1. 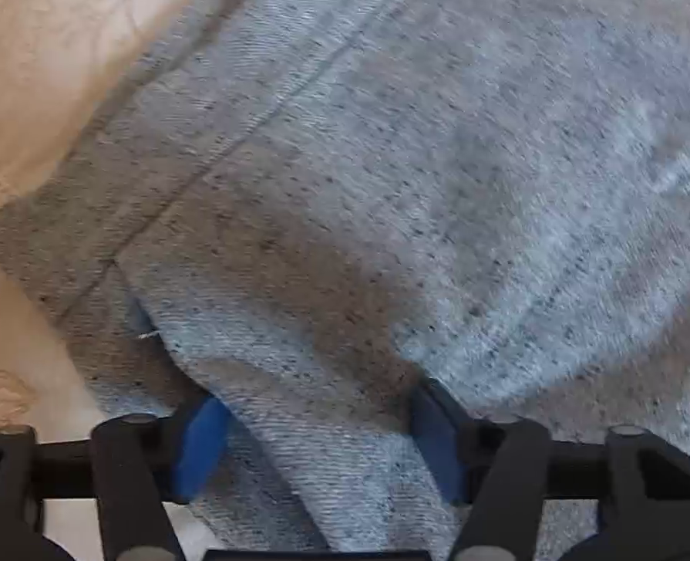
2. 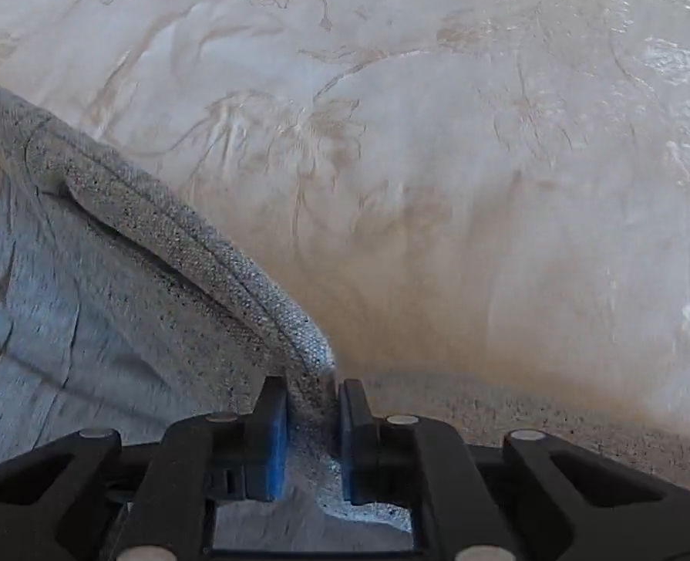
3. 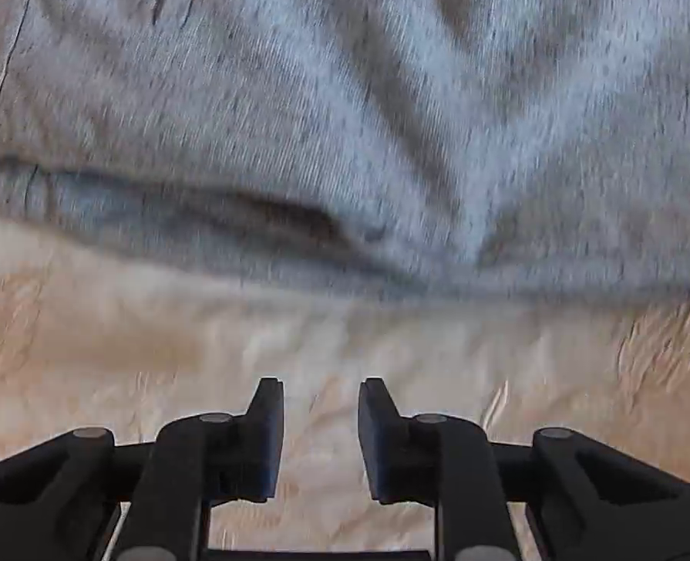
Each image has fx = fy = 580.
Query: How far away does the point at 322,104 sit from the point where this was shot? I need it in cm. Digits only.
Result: 17.7
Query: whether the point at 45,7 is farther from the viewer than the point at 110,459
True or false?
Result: true
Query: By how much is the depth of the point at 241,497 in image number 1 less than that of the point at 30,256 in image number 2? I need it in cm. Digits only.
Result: 12.4
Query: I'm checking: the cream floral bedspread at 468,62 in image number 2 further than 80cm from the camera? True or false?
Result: false
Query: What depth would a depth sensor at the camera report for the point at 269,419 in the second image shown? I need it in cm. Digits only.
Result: 11.1
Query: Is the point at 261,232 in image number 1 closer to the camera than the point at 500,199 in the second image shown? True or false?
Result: true
